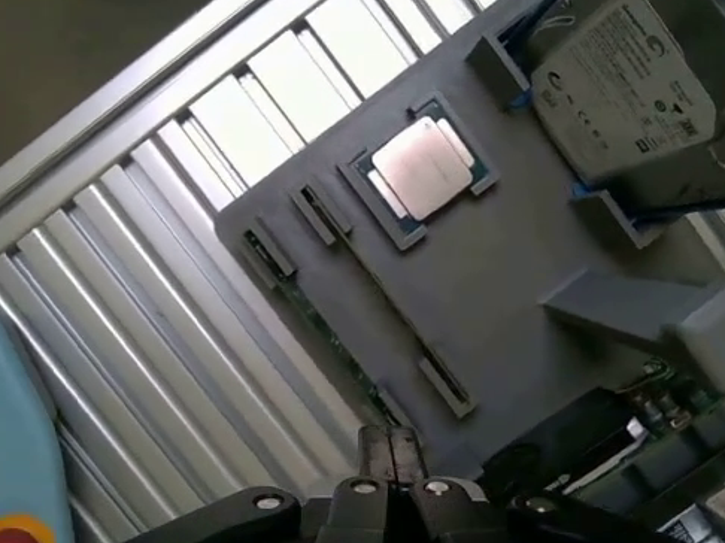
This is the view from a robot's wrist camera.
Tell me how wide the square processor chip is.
5.0 centimetres
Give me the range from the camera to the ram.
31.5 centimetres
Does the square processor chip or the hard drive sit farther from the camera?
the square processor chip
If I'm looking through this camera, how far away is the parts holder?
31.7 centimetres
